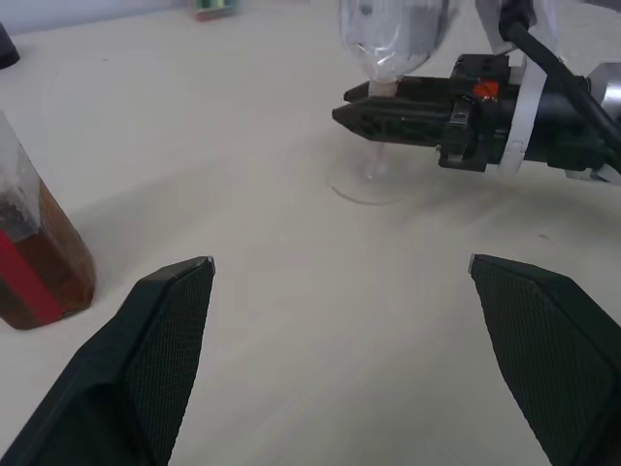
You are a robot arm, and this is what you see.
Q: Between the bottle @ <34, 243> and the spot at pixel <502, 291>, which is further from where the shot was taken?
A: the bottle @ <34, 243>
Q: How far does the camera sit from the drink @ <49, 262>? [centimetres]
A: 17.6 cm
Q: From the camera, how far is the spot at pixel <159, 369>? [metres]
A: 0.066 m
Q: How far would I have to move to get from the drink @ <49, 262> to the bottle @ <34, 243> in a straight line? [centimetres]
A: 1.4 cm
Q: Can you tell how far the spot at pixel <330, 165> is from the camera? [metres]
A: 0.298 m
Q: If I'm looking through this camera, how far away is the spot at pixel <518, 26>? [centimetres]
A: 17.2 cm
